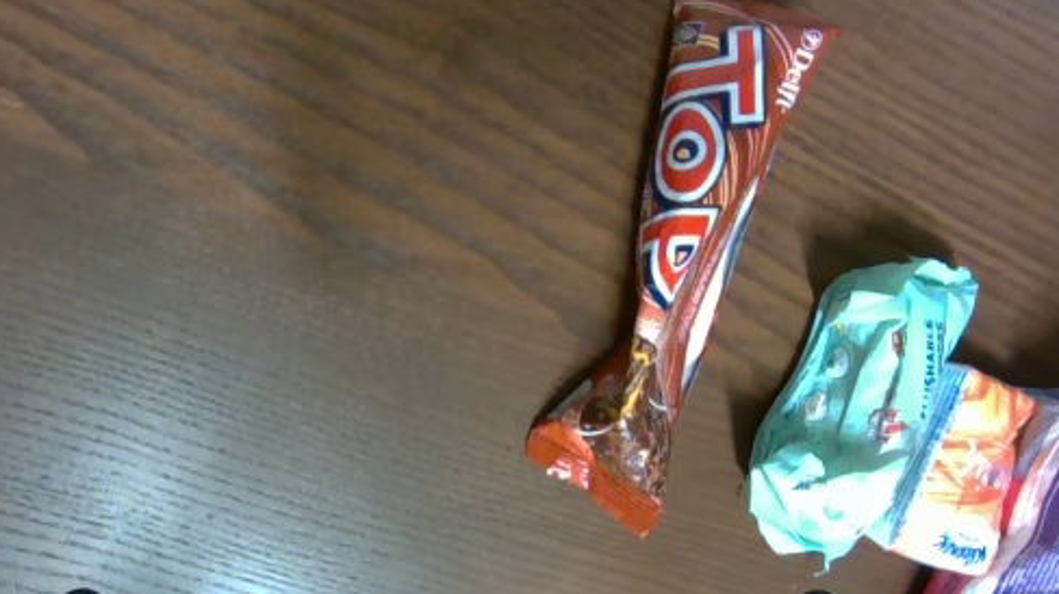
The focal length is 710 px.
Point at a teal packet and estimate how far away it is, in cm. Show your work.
Pixel: (843, 432)
Edges: (786, 554), (925, 260)
Size in the image = √((925 − 786)² + (554 − 260)²) = 325 px
Physical size ≈ 11.3 cm
Distance from the camera = focal length × physical size ÷ size in the image = 710 × 11.3 ÷ 325 = 24.7 cm
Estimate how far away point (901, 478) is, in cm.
24.9
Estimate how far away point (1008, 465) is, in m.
0.260
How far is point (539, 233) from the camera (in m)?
0.244
